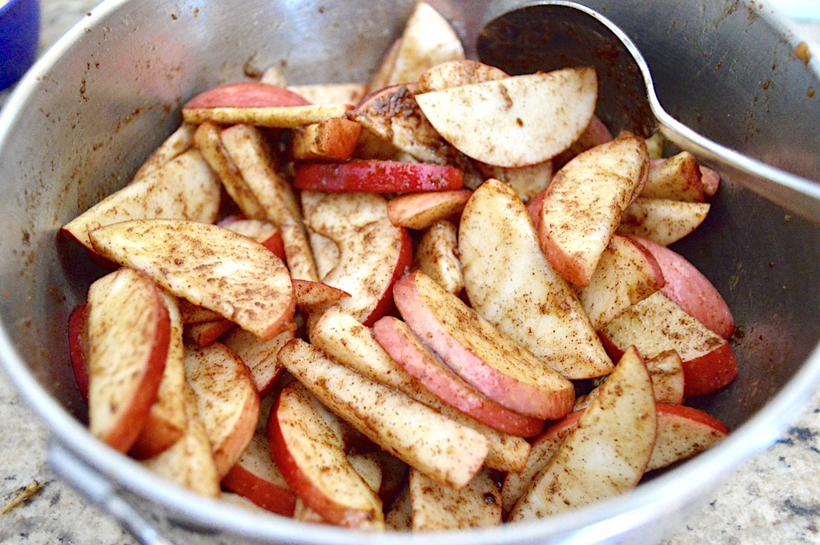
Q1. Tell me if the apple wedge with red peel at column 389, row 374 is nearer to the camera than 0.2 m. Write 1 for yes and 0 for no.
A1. 0

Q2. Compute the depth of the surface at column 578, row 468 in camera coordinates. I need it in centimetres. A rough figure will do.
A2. about 24 cm

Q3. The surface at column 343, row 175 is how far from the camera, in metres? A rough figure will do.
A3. about 0.30 m

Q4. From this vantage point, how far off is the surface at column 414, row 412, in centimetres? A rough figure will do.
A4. about 24 cm

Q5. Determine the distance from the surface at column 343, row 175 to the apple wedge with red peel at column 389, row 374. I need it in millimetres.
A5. about 81 mm

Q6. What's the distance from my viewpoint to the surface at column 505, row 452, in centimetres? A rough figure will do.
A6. about 24 cm

